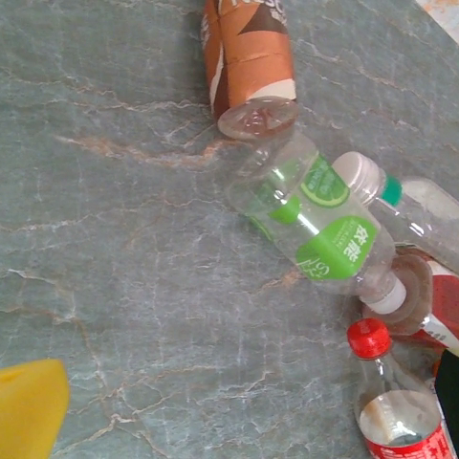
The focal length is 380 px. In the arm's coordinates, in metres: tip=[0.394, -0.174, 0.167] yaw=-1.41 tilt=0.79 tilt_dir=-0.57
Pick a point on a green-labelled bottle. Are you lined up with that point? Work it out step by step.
Green-labelled bottle: at (320, 222)
Where the gripper would land if lowered straight down: (109, 315)
Gap right in the image: about 0.114 m
Gap up in the image: about 0.054 m
Image right, in the arm's axes = (cos(yaw), sin(yaw)) = (cos(-1.41), sin(-1.41)) = (0.160, -0.987)
Image up, in the arm's axes = (-sin(yaw), cos(yaw)) = (0.987, 0.160)
Move = gap right * image right + gap up * image up = 0.114 * (0.160, -0.987) + 0.054 * (0.987, 0.160) = (0.072, -0.104) m
Target = tip + move = (0.394, -0.174) + (0.072, -0.104) = (0.466, -0.278) m
Distance to move = sqrt(0.072^2 + (-0.104)^2) = 0.126 m
Lined up (within 0.02 m)? 0.126 >= 0.02, so no
